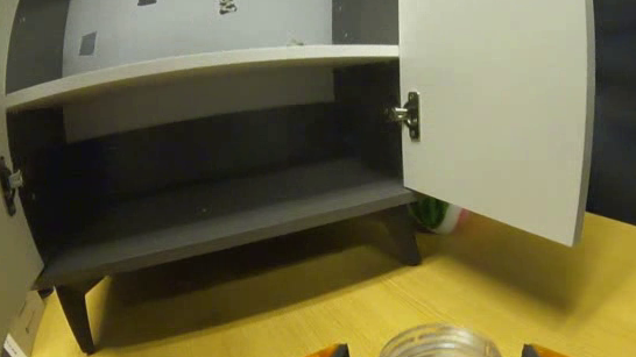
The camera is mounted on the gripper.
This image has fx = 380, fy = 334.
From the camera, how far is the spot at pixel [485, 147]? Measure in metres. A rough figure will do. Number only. 0.31
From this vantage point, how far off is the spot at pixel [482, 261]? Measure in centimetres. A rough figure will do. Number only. 47
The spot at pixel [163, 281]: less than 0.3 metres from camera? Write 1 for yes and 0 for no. 0
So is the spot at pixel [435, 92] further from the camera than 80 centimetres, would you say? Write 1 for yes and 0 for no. 0
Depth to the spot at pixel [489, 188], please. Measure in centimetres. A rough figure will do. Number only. 31
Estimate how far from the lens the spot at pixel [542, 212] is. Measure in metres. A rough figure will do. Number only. 0.25
